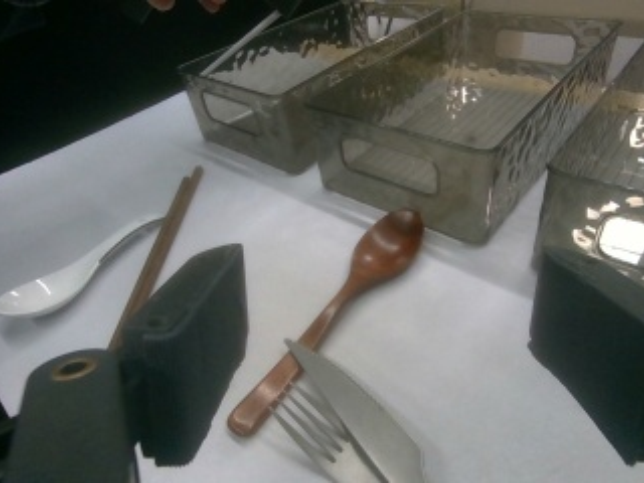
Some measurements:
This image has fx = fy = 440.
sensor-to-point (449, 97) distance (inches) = 18
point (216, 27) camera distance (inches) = 28
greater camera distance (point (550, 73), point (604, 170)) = point (550, 73)
